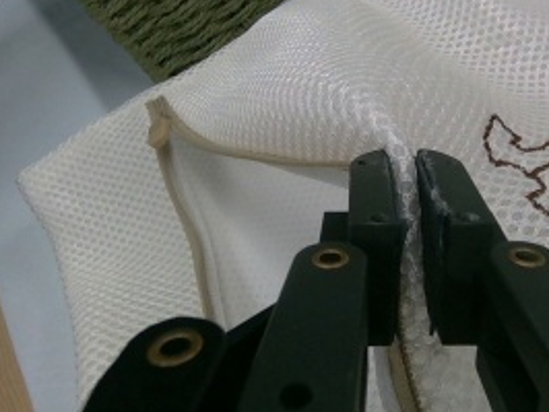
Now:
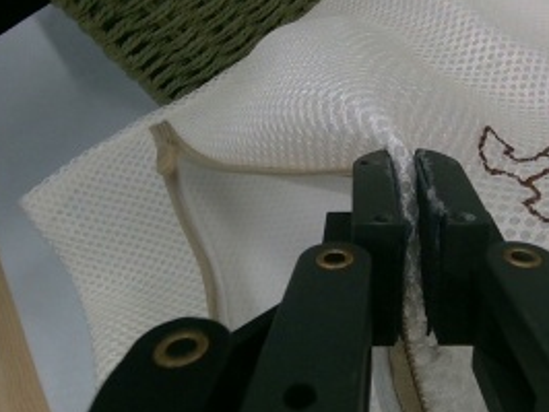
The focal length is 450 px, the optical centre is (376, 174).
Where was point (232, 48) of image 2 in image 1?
[225, 14]
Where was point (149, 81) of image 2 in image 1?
[137, 47]
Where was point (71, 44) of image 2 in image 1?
[58, 13]
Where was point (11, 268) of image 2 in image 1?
out of view
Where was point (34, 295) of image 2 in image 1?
[14, 273]
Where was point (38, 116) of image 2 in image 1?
[22, 87]
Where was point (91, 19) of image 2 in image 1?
out of view
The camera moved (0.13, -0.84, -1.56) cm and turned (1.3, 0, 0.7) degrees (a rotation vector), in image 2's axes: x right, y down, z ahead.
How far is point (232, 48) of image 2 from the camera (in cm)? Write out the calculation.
Same point in image 1: (225, 14)
Lens distortion: small
With the camera's turn undone = (225, 14) rotated by (-1.3, 0, -0.7) degrees = (224, 27)
Disparity in y = 27 - 48 = -21 px
Pixels from centre = 27 - 174 = -147 px
Depth = (focal length × move down - pixels from centre × move ahead) / disparity = (450 × (-0.84) - (-147) × (-1.56)) / (-21) = (-378 - 229.32) / (-21) = -607.32 / (-21) = 28.9 cm
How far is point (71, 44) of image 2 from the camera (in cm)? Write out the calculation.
Same point in image 1: (58, 13)
Lens distortion: small
With the camera's turn undone = (58, 13) rotated by (-1.3, 0, -0.7) degrees = (59, 28)
Disparity in y = 28 - 44 = -16 px
Pixels from centre = 28 - 174 = -146 px
Depth = (focal length × move down - pixels from centre × move ahead) / disparity = (450 × (-0.84) - (-146) × (-1.56)) / (-16) = (-378 - 227.76) / (-16) = -605.76 / (-16) = 37.9 cm
